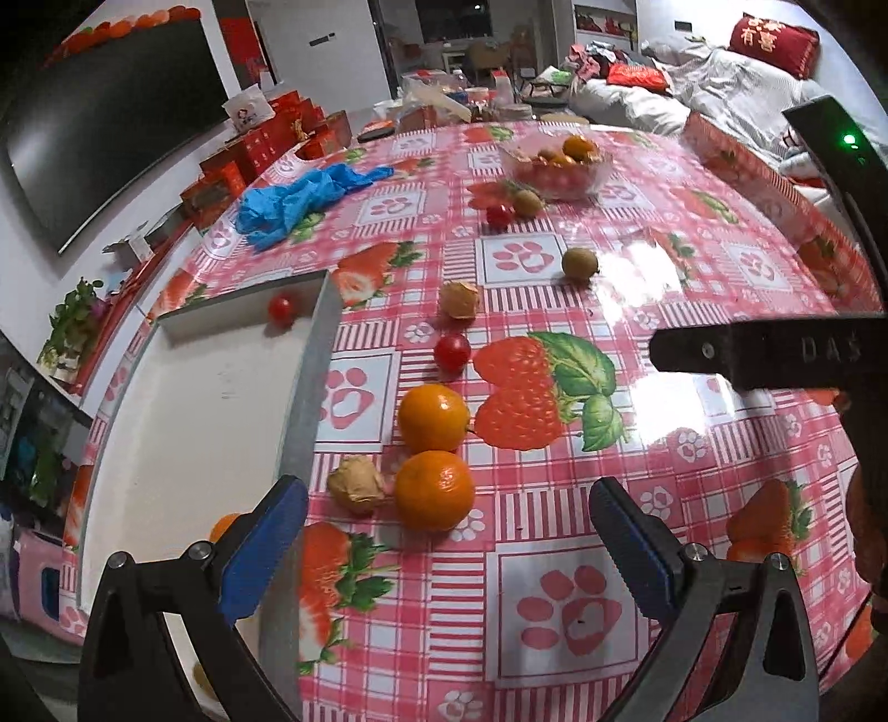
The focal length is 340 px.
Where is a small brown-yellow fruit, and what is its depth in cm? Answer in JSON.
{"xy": [578, 261], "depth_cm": 21.9}
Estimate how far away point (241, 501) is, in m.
0.170
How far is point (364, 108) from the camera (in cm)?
318.7
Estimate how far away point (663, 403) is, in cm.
17.0
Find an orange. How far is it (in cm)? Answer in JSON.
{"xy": [433, 487], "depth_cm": 13.7}
